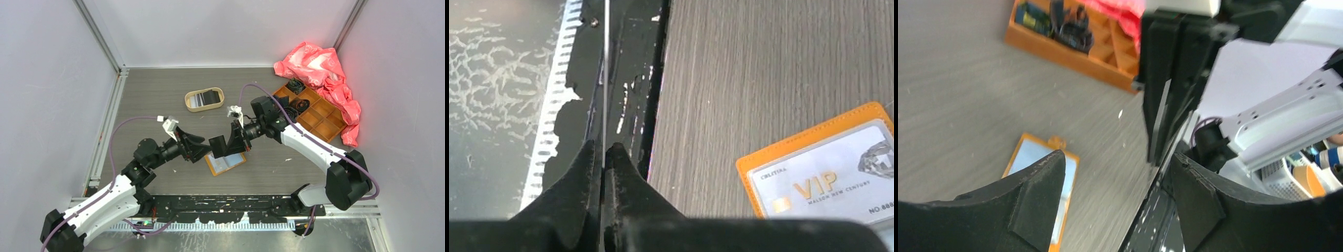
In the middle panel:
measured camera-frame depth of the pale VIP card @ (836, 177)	29.2 centimetres.
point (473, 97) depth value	49.4 centimetres.
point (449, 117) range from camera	50.3 centimetres.
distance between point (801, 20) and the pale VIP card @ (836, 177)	12.9 centimetres.
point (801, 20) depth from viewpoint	34.7 centimetres.
